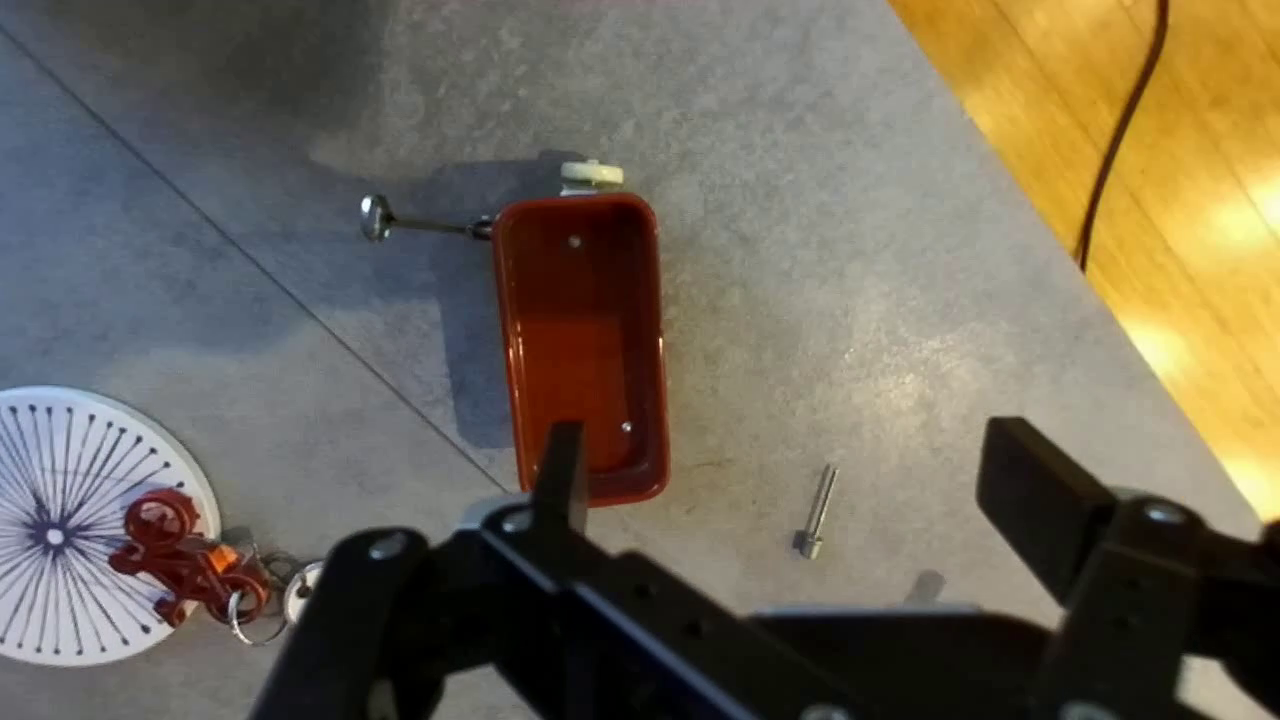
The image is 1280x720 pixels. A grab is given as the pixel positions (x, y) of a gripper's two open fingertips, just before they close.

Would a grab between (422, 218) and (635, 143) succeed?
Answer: No

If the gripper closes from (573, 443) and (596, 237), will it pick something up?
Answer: No

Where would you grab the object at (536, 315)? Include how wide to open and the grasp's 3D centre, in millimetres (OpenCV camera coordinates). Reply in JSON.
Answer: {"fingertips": [[478, 352], [688, 334]], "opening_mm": 76, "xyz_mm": [-22, -8, 267]}

